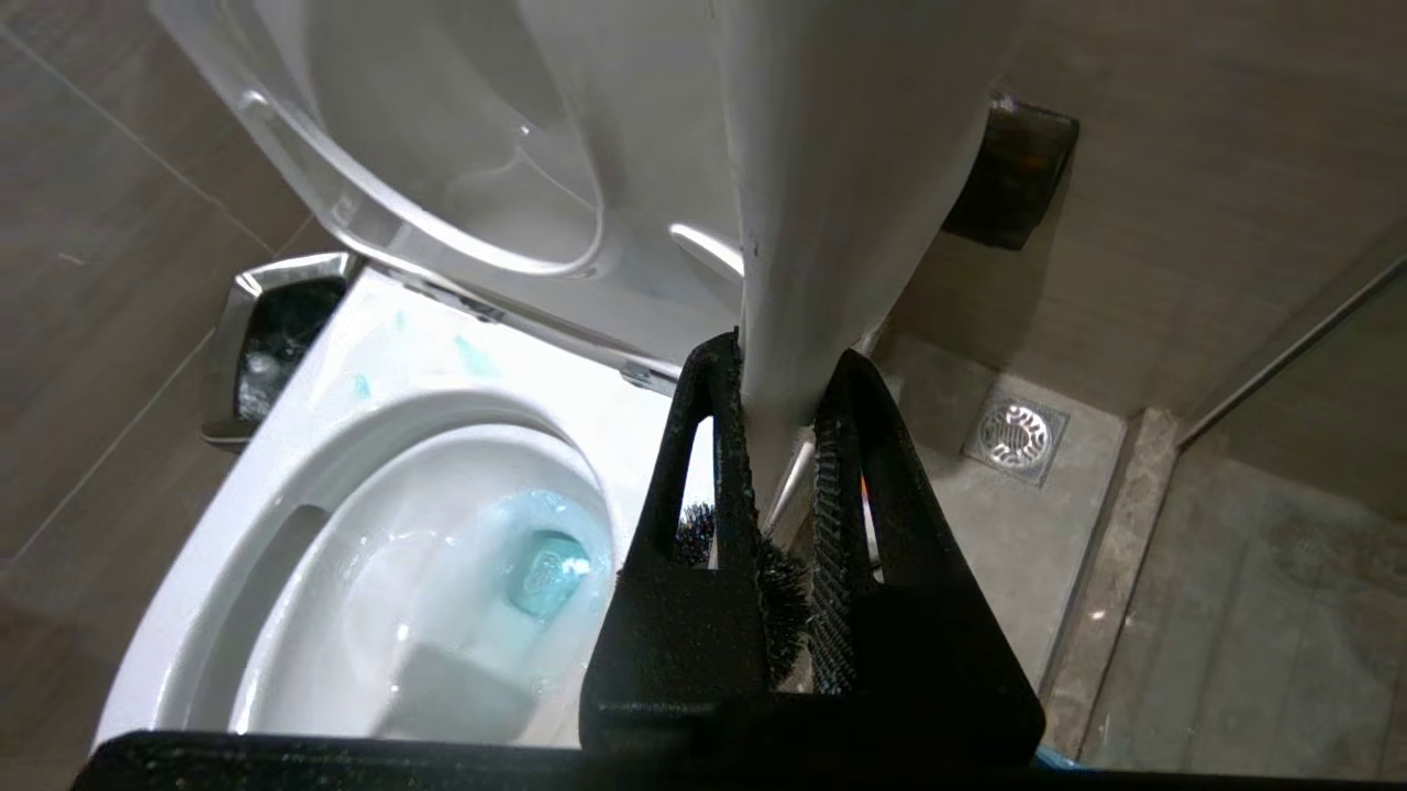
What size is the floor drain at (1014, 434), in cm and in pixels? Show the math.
True size: about 9.6 cm
Edge pixels: (978, 420), (1054, 450)
Size in pixels = sqrt((1054 - 978)^2 + (450 - 420)^2) = 82 px
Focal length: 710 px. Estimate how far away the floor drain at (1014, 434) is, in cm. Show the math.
Distance = focal length * true size / size in pixels = 710 * 9.6 / 82 = 83.1 cm
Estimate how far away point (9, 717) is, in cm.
76.3
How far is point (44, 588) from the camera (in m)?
0.74
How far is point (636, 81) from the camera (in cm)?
24.5
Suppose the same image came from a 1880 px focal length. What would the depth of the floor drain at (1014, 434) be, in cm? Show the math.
Distance = focal length * true size / size in pixels = 1880 * 9.6 / 82 = 220.1 cm
